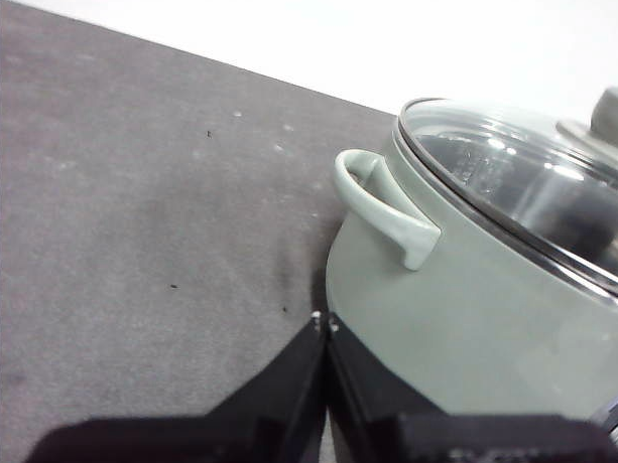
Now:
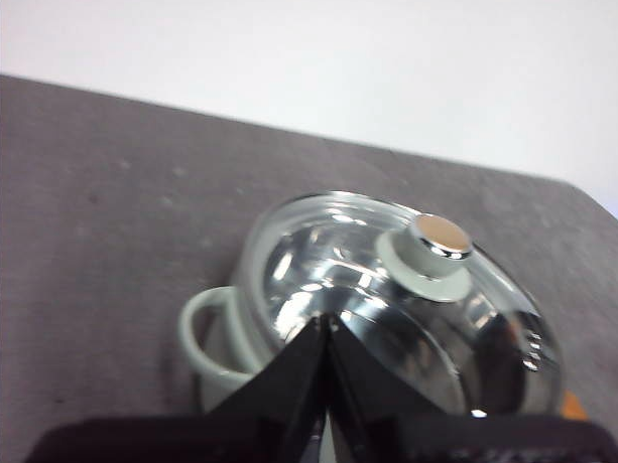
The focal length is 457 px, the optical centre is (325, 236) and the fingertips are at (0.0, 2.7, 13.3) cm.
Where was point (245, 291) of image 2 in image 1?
[404, 157]
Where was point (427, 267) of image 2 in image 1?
out of view
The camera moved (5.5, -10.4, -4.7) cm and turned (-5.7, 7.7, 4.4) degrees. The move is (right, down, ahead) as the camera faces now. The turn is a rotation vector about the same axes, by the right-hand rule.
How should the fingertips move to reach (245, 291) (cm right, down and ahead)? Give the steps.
In image 1: (404, 157)
Lens distortion: small
Without the rotation = (404, 157) rotated by (5.7, -7.7, -4.4) degrees = (335, 107)
Shift in y = 107 − 291 = -184 px
Pixels from centre = 107 − 236 = -129 px
Depth = (focal length × move down − pixels from centre × move ahead) / shift = (457 × (-10.4) − (-129) × (-4.7)) / (-184) = (-4752.8 − 606.3) / (-184) = -5359.1 / (-184) = 29.1 cm
Right of the camera = (x − centre x) × depth / focal length = (245 − 325) × 29.1 / 457 = -5.1 cm
Down from the camera = (y − centre y) × depth / focal length = (291 − 236) × 29.1 / 457 = 3.5 cm
Offset = (right, down, depth) − fingertips = (-5.1, 3.5, 29.1) − (0.0, 2.7, 13.3) = (-5.1, 0.8, 15.8) cm
Would closing now pinch that exact spot? no
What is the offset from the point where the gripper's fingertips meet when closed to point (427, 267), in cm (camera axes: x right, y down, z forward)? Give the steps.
In image 1: out of view, so can't triangulate
Estimated depth ≈ 29.1 cm
Right of the camera = (x − centre x) × depth / focal length = (427 − 325) × 29.1 / 457 = 6.5 cm
Down from the camera = (y − centre y) × depth / focal length = (267 − 236) × 29.1 / 457 = 2.0 cm
Offset = (right, down, depth) − fingertips = (6.5, 2.0, 29.1) − (0.0, 2.7, 13.3) = (6.5, -0.7, 15.8) cm
Would closing now pinch that exact spot? no
